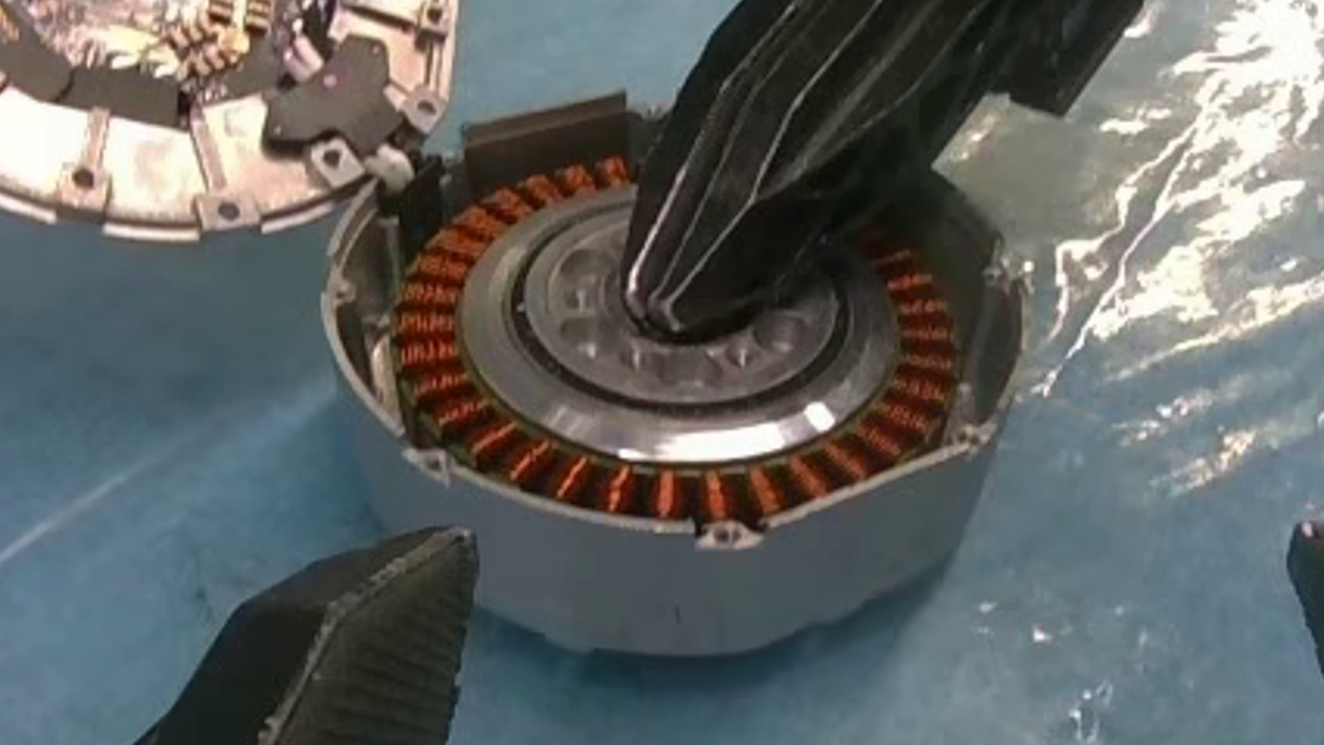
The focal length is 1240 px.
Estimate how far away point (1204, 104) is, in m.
0.281
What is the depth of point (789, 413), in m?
0.153
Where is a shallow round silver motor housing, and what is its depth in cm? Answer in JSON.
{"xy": [590, 481], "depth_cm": 14.6}
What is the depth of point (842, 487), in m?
0.149
